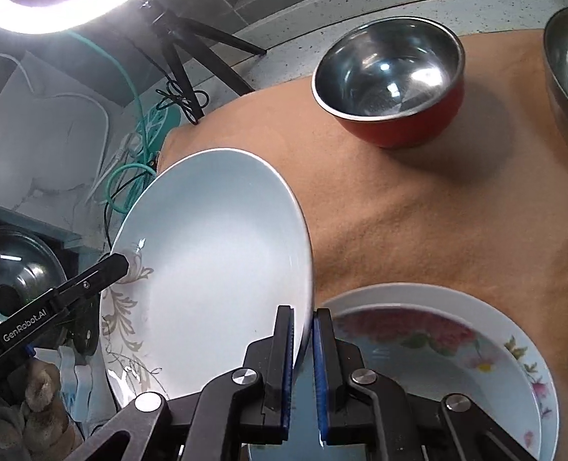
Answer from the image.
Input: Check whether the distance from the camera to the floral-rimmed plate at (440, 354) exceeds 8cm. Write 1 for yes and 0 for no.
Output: 1
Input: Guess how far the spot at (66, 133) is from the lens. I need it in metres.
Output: 0.463
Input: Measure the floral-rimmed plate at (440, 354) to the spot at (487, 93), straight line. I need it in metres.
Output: 0.192
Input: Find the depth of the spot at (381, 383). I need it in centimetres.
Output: 7.4
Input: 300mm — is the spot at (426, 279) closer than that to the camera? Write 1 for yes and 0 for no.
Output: 1
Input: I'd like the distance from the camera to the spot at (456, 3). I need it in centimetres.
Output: 25.7
